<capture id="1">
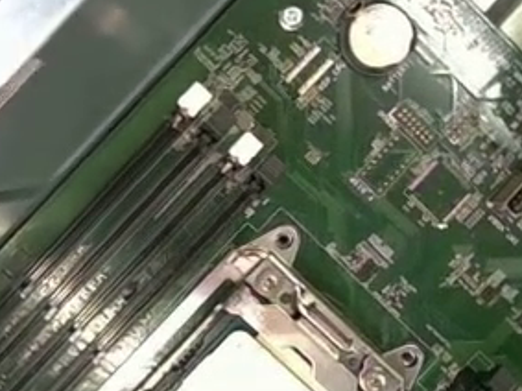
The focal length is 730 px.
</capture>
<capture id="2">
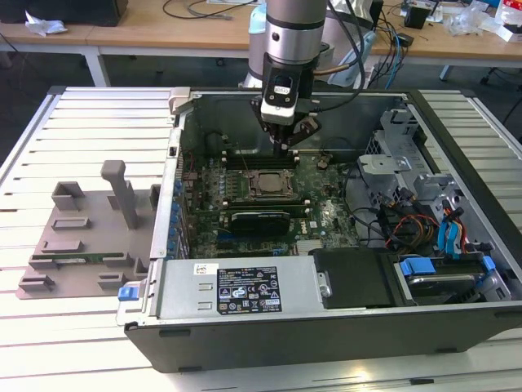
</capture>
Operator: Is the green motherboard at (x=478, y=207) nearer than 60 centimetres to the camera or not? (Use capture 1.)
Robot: Yes
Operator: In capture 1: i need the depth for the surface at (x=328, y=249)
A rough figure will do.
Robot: Approx. 24 centimetres
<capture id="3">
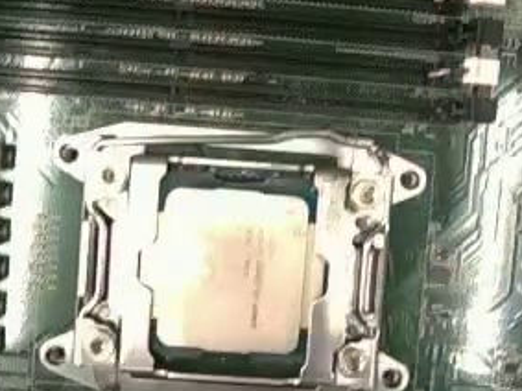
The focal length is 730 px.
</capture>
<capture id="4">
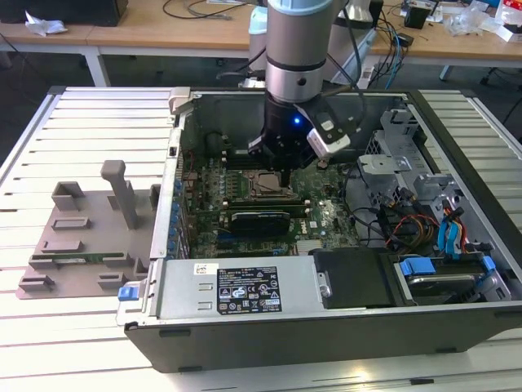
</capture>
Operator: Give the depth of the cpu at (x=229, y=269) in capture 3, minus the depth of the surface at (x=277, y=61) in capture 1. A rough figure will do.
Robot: -4 centimetres
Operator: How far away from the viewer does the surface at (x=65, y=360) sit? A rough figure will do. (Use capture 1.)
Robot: Approx. 23 centimetres
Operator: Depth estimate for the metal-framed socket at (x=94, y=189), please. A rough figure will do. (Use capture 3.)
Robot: Approx. 20 centimetres
